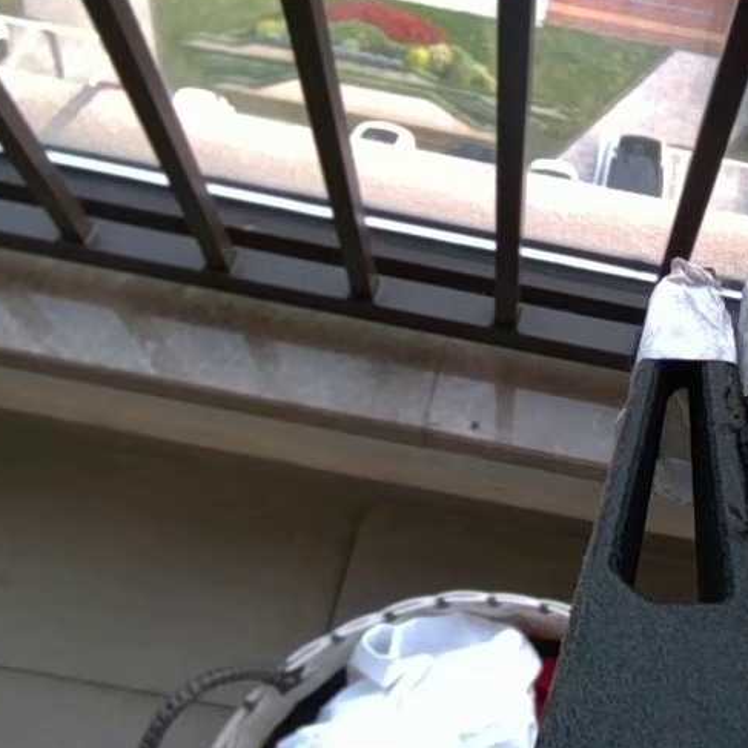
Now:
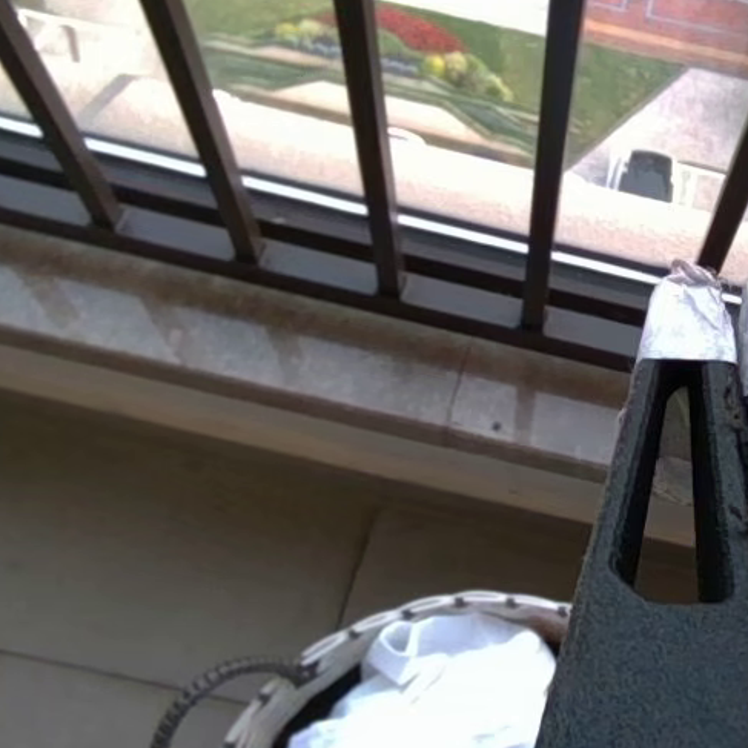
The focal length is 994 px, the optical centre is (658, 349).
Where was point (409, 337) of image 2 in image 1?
[384, 339]
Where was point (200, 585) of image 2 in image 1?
[189, 593]
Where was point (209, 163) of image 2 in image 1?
[171, 170]
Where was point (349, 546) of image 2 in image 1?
[336, 549]
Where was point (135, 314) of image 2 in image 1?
[111, 326]
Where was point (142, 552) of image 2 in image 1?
[129, 562]
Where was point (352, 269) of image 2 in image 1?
[324, 274]
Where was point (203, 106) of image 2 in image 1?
[163, 117]
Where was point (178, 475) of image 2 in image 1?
[163, 484]
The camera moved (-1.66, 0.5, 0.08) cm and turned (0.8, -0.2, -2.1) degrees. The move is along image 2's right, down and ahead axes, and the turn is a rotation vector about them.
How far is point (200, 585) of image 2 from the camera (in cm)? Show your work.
Same point in image 1: (189, 593)
Lens distortion: too large to triangulate
Depth ≈ 85.8 cm
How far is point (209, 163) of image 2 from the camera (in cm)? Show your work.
Same point in image 1: (171, 170)
Lens distortion: too large to triangulate
Depth ≈ 62.7 cm
